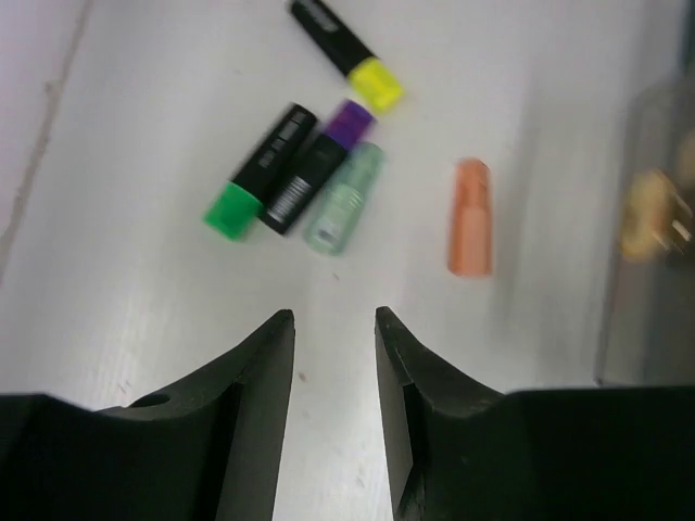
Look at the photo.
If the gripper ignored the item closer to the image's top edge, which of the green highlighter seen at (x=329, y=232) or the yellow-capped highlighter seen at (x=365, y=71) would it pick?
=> the green highlighter
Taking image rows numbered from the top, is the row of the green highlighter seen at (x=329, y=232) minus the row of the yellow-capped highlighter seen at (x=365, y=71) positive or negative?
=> positive
